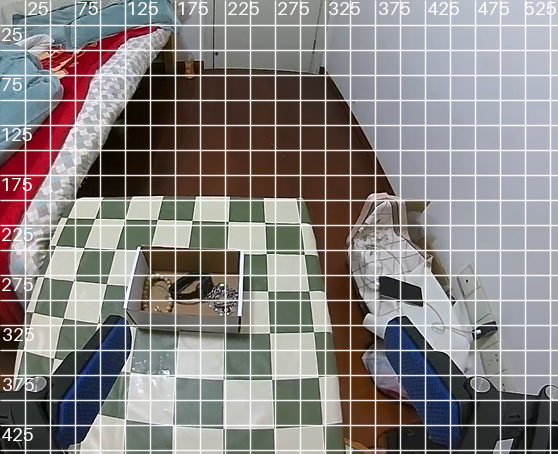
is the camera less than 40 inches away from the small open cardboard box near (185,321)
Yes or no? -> Yes.
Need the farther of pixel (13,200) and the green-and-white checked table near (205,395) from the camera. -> Pixel (13,200), I'd say.
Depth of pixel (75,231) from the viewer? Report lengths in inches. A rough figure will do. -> Pixel (75,231) sits about 22 inches away.
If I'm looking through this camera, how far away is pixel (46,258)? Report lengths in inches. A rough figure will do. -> That's 20 inches.
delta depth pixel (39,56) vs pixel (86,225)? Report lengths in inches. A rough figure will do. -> Something like 27 inches.
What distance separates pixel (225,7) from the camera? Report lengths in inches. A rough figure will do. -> 70 inches from the camera.
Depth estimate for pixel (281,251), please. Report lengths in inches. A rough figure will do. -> Depth: 23 inches.
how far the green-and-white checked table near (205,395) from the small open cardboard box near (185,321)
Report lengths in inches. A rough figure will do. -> I'd say 5 inches.
